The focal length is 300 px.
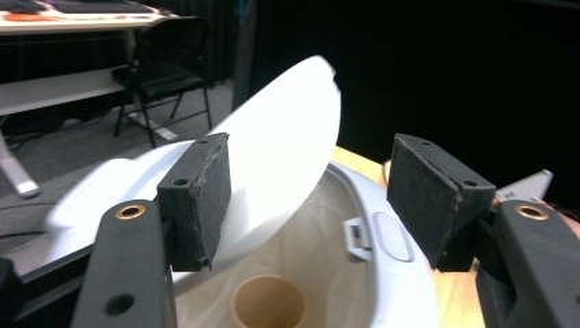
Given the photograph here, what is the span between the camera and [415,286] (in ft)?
0.530

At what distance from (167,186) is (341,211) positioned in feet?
0.615

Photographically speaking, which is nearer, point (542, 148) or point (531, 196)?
point (531, 196)

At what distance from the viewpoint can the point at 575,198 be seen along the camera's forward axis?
89.1 cm

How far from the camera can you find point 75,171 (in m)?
1.530

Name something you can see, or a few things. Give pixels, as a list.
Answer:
- lid (287,157)

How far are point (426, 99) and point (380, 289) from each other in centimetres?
110.6

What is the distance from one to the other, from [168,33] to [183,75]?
0.288 metres

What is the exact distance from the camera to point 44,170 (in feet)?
4.932

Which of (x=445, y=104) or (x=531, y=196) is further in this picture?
(x=445, y=104)

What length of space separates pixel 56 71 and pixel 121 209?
2.080 meters

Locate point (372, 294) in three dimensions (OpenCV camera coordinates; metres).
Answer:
(0.045, 0.070, 0.157)

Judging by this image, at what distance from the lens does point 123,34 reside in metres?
1.857

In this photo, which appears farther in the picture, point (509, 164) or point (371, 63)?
point (371, 63)

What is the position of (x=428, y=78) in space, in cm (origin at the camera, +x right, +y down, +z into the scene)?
(51.6, -31.3, 108.5)

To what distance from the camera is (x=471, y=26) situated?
95.2cm

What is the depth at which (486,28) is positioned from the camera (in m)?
0.929

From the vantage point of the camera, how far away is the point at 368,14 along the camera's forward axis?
1163 mm
